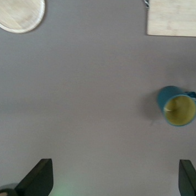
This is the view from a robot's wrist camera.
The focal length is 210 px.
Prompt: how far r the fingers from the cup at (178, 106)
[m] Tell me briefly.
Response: 0.439 m.

